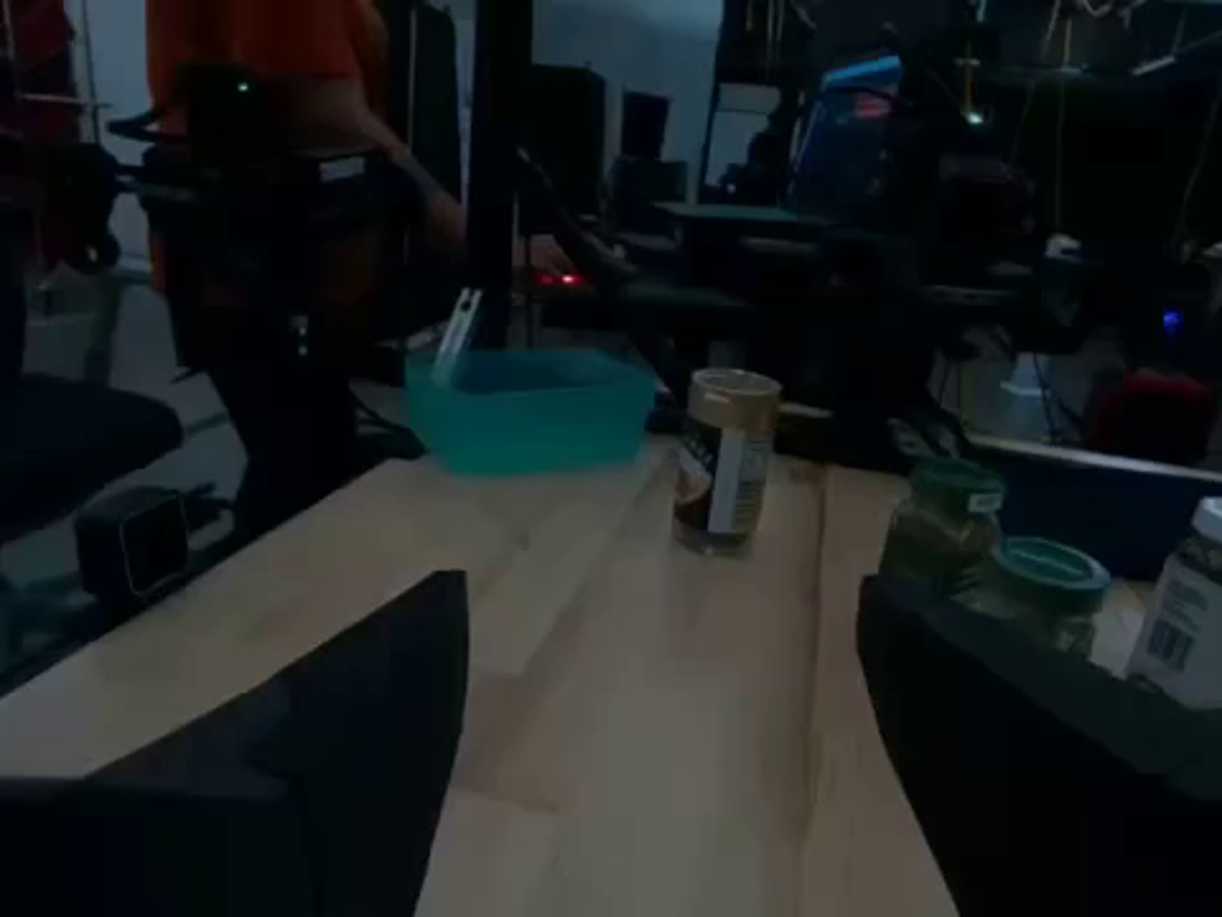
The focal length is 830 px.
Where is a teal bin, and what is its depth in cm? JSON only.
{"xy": [538, 408], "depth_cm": 64.1}
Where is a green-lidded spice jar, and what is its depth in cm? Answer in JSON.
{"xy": [1042, 582], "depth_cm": 31.4}
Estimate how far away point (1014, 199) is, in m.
0.54
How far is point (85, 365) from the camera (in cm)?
175.1
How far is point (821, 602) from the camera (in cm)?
50.0
